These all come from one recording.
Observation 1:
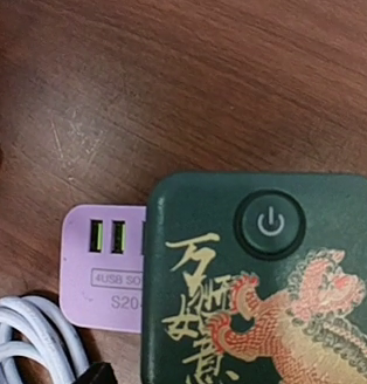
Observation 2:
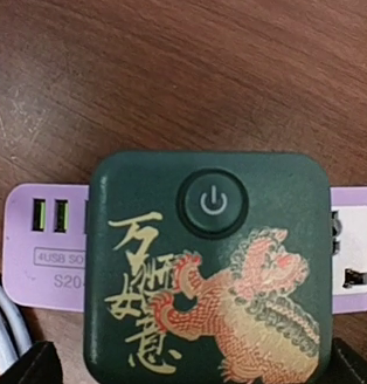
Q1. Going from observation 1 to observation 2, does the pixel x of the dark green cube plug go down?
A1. yes

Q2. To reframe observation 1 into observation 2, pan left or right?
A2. right

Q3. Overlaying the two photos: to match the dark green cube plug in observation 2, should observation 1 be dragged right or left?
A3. left

